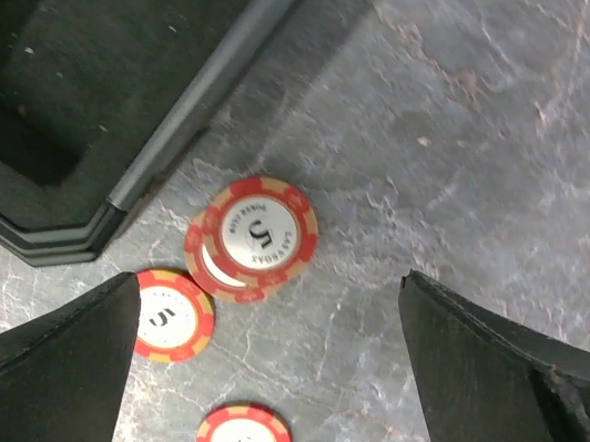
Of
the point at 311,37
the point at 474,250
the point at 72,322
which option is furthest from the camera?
the point at 474,250

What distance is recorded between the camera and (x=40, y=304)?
0.182m

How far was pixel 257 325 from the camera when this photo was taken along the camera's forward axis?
183 millimetres

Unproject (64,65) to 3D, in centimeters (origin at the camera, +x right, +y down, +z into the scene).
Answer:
(-6.0, -4.0, 12.2)

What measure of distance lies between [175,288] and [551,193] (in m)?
0.136

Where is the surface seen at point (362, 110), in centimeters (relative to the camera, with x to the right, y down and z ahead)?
(2.2, -3.6, 15.8)

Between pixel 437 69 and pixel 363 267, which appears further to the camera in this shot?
pixel 363 267

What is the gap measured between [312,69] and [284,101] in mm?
13

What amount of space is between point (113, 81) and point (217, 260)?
7.1 cm

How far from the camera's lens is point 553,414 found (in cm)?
6.9

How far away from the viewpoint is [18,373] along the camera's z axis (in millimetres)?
76

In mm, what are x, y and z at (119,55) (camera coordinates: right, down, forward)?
(-45, -42, 121)

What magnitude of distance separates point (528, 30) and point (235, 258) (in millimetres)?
118

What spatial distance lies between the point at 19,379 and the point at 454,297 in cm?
9.6

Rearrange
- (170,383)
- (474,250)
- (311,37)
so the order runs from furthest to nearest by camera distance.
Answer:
1. (170,383)
2. (474,250)
3. (311,37)

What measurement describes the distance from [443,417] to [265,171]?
0.305 feet

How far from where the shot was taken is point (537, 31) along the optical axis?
15.0 centimetres

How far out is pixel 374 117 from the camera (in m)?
0.158

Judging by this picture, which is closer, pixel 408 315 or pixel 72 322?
pixel 72 322

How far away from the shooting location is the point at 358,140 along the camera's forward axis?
16.1 centimetres

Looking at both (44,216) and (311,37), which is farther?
(311,37)

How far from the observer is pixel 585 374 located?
2.83 inches

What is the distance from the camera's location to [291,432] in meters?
0.199
